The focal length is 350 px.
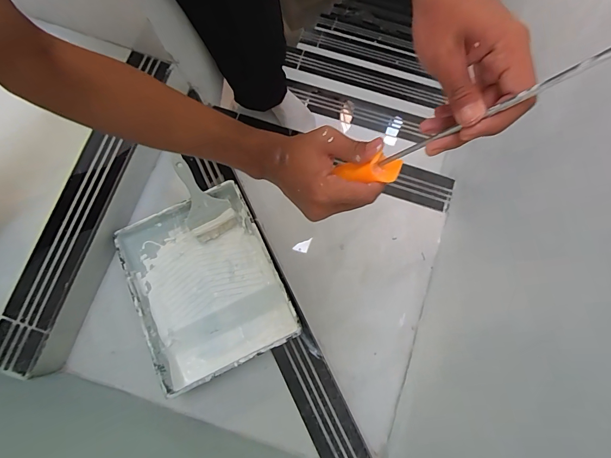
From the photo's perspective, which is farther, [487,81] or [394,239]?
[394,239]

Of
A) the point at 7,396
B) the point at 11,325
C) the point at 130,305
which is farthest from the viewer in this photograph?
the point at 7,396

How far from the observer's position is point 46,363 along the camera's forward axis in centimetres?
68.1

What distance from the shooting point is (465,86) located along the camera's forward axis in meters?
0.251

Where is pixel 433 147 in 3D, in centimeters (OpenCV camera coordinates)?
(10.1, -6.5, 28.0)

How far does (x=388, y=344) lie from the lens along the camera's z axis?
0.846 m

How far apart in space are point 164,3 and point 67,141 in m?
0.485

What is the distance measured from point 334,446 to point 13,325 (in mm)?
667

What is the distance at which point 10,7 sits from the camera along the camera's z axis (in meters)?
0.285

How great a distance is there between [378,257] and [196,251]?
0.444m

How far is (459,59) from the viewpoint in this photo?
251 mm

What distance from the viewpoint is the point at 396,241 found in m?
0.896

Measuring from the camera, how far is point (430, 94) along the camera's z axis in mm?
1428

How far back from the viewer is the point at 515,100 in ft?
0.755

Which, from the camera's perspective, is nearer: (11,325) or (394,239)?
(11,325)

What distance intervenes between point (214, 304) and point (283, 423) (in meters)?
0.284

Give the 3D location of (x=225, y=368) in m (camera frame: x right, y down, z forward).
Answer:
(-0.151, 0.263, 0.663)

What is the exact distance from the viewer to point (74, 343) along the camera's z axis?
2.455 ft

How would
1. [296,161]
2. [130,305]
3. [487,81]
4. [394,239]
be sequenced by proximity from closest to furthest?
[487,81] → [296,161] → [130,305] → [394,239]

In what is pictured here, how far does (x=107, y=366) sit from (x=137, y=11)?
0.697 meters

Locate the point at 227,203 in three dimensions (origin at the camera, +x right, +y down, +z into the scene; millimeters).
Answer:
(-169, -55, 766)

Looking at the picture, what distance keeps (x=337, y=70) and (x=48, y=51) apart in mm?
1342

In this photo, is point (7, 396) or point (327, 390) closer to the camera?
point (327, 390)
